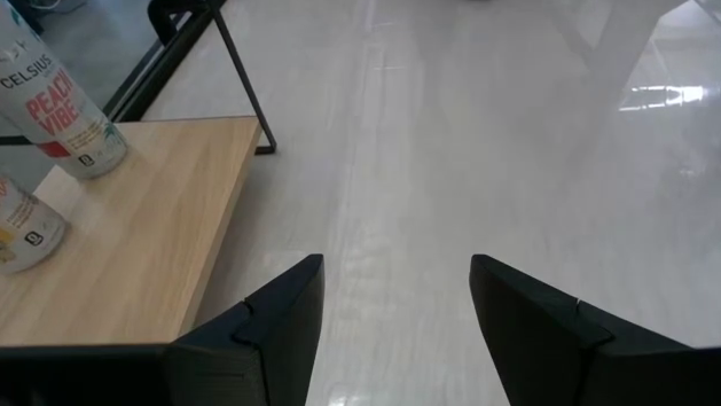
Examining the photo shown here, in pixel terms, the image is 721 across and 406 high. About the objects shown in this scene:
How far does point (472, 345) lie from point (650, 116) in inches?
11.76

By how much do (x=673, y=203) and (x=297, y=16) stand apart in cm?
55.9

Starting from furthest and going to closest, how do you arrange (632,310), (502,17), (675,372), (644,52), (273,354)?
(502,17) → (644,52) → (632,310) → (273,354) → (675,372)

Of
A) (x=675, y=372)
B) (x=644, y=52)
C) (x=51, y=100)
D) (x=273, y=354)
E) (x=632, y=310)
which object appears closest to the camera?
(x=675, y=372)

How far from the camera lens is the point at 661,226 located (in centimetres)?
28.6

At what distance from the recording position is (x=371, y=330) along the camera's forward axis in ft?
0.873

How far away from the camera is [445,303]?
27.2 centimetres

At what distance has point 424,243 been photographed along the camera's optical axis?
30.7 centimetres

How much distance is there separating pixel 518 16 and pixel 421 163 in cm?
31.0

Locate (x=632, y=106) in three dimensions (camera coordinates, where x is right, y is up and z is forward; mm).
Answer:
(277, 99, 374)

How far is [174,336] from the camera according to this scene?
0.232 m

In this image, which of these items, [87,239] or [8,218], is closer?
[8,218]

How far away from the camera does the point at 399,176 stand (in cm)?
35.9

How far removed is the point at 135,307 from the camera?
0.248 m

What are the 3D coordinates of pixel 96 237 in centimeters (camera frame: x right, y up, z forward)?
(-20.9, -2.8, 29.3)

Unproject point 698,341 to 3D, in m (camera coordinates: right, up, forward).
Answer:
(0.217, -0.089, 0.233)

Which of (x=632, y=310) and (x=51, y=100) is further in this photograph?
(x=51, y=100)

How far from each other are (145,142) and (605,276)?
1.375 ft

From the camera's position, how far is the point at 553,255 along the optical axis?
11.19 inches

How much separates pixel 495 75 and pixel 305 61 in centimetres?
25.2

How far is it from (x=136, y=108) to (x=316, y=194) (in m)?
0.303

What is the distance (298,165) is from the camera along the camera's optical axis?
0.388 m

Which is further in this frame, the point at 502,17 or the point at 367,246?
the point at 502,17
